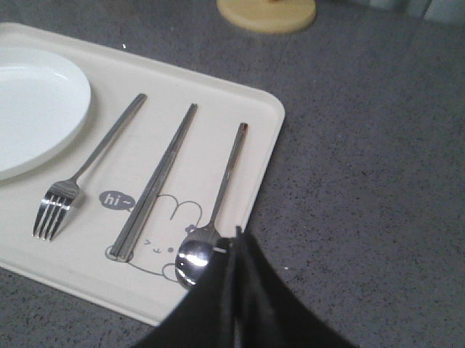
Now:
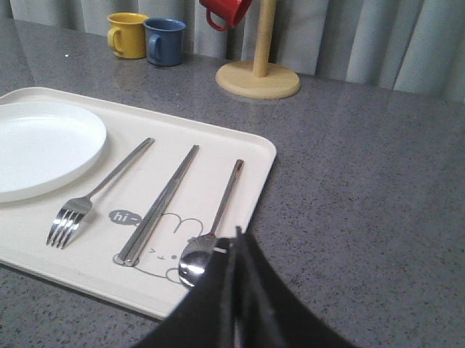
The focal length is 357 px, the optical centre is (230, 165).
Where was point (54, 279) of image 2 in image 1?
[44, 279]
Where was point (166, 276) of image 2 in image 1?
[162, 273]
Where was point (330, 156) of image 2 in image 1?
[345, 116]
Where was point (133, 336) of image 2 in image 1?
[128, 342]
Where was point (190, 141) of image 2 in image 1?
[187, 97]
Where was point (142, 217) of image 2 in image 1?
[135, 200]
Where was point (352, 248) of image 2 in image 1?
[362, 235]
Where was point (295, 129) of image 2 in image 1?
[307, 78]
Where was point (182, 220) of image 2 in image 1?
[179, 204]
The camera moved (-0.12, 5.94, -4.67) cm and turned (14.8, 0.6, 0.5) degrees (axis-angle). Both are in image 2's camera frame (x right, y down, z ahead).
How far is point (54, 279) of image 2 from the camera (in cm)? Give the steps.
In image 1: (44, 279)
Lens distortion: small
With the camera's turn undone = (44, 279) rotated by (-14.8, -0.6, -0.5) degrees = (16, 396)
Parallax in y = 396 − 279 = 117 px
Pixels from centre = 396 − 165 = 231 px
Depth = (focal length × move down − pixels from centre × move ahead) / parallax = (357 × 5.94 − 231 × (-4.67)) / 117 = (2120.58 − (-1078.77)) / 117 = 3199.35 / 117 = 27.3 cm
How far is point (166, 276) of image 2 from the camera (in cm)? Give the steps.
In image 1: (162, 273)
Lens distortion: small
With the camera's turn undone = (162, 273) rotated by (-14.8, -0.6, -0.5) degrees = (151, 386)
Parallax in y = 386 − 276 = 110 px
Pixels from centre = 386 − 165 = 221 px
Depth = (focal length × move down − pixels from centre × move ahead) / parallax = (357 × 5.94 − 221 × (-4.67)) / 110 = (2120.58 − (-1032.07)) / 110 = 3152.65 / 110 = 28.7 cm
